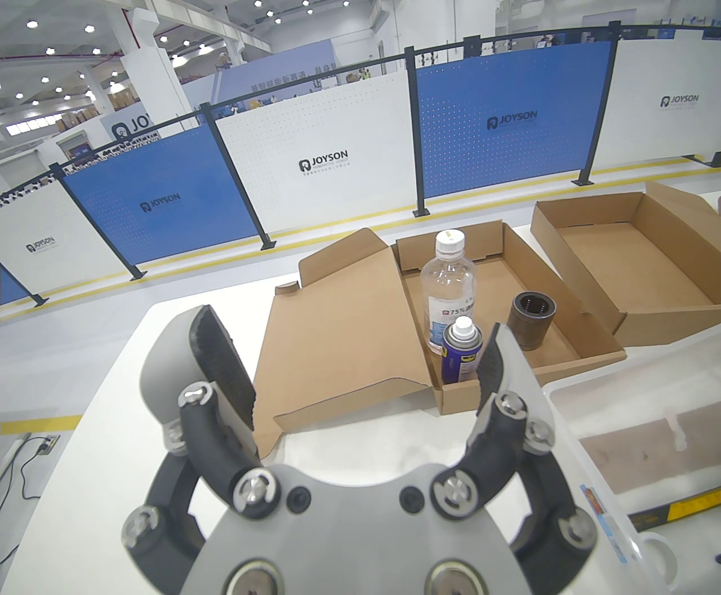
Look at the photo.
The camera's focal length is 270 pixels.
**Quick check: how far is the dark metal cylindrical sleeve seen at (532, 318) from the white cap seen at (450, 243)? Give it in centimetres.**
15 cm

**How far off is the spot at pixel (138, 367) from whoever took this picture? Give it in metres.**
0.51 m

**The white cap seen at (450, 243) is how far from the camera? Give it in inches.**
11 in

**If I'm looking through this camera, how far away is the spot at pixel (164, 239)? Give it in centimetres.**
249 cm

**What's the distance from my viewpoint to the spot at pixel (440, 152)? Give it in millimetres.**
2132 mm

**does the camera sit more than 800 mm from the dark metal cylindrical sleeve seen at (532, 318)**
No

